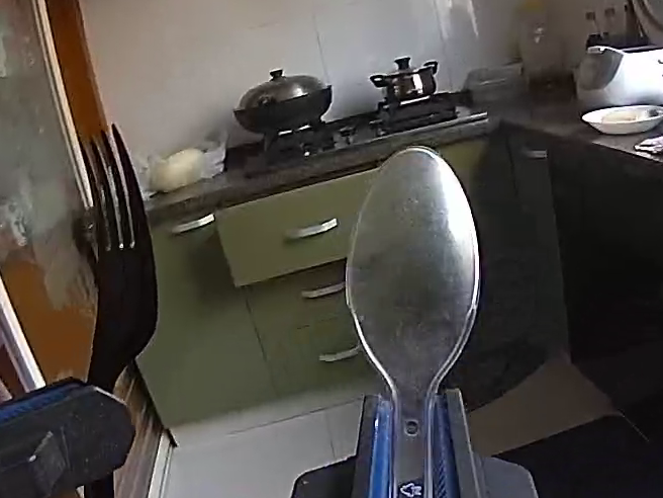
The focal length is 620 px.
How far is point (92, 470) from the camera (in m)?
0.115
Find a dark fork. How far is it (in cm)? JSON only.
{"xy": [122, 245], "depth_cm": 13.1}
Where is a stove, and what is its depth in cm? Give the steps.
Pixel: (397, 117)
Opposite edges: (246, 155), (463, 105)
Apparent span = √((463 - 246)² + (155 - 105)²) = 223 px
Real span ≈ 72.9 cm
Depth = focal length × real span / apparent span = 620 × 72.9 / 223 = 202.7 cm
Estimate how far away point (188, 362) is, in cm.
182.6
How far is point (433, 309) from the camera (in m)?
0.124
